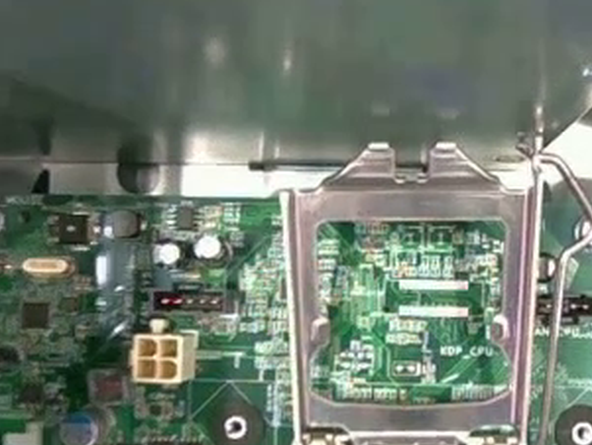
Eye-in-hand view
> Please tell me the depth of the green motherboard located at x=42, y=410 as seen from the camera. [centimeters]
Around 17.2 centimeters
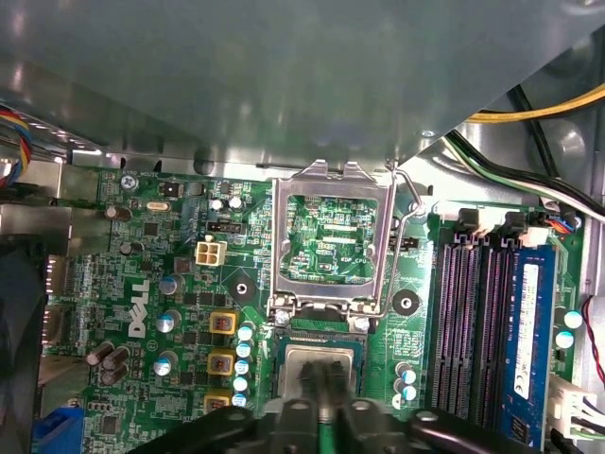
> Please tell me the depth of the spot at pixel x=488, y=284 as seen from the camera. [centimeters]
Around 16.6 centimeters
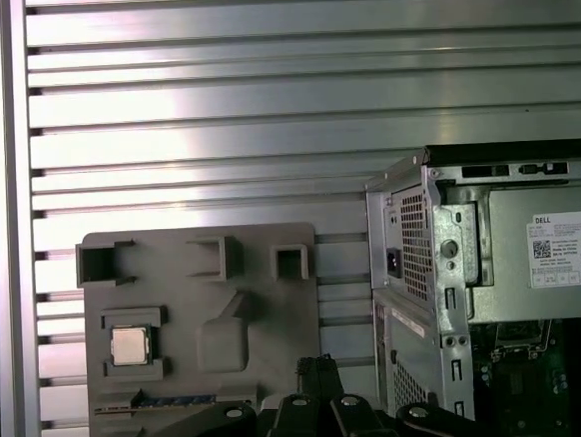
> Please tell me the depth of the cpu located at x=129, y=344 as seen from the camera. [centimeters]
Around 35.6 centimeters
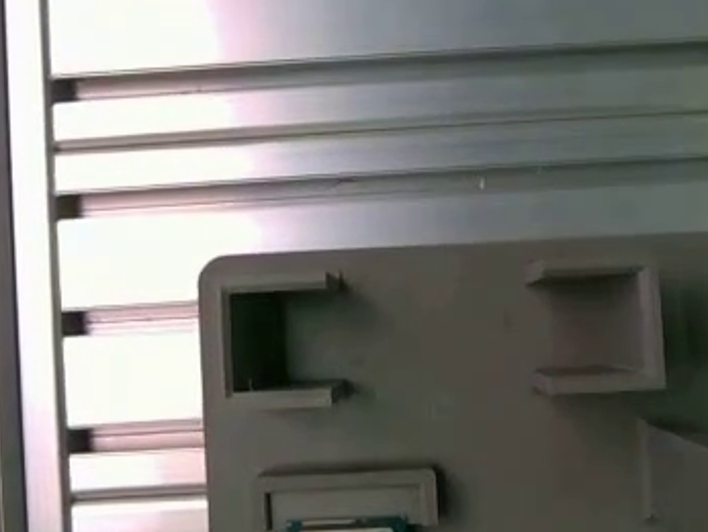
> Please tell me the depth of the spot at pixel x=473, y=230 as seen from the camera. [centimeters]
Around 27.2 centimeters
